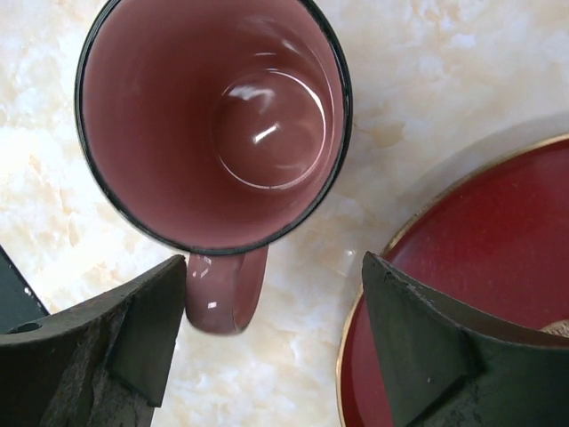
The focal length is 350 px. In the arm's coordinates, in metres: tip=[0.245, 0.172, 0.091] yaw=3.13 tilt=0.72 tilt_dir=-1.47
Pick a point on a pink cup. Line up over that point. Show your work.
Pink cup: at (214, 104)
Spot straight below the gripper: (290, 228)
Error right in the image ~ -0.041 m
Error up in the image ~ 0.075 m
Image right, in the arm's axes = (cos(yaw), sin(yaw)) = (cos(3.13), sin(3.13)) = (-1.000, 0.012)
Image up, in the arm's axes = (-sin(yaw), cos(yaw)) = (-0.012, -1.000)
Move = error right * image right + error up * image up = -0.041 * (-1.000, 0.012) + 0.075 * (-0.012, -1.000) = (0.040, -0.075) m
Target = tip + move = (0.245, 0.172) + (0.040, -0.075) = (0.285, 0.097) m
Length of the move = sqrt(0.040**2 + (-0.075)**2) = 0.085 m
Lined up already (within 0.02 m)? 0.085 >= 0.02, so no
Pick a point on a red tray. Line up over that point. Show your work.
Red tray: at (489, 245)
Spot straight below the gripper: (290, 228)
Error right in the image ~ 0.122 m
Error up in the image ~ -0.006 m
Image right, in the arm's axes = (cos(yaw), sin(yaw)) = (cos(3.13), sin(3.13)) = (-1.000, 0.012)
Image up, in the arm's axes = (-sin(yaw), cos(yaw)) = (-0.012, -1.000)
Move = error right * image right + error up * image up = 0.122 * (-1.000, 0.012) + (-0.006) * (-0.012, -1.000) = (-0.122, 0.007) m
Target = tip + move = (0.245, 0.172) + (-0.122, 0.007) = (0.123, 0.179) m
Length of the move = sqrt((-0.122)**2 + 0.007**2) = 0.122 m
Lined up already (within 0.02 m)? 0.122 >= 0.02, so no
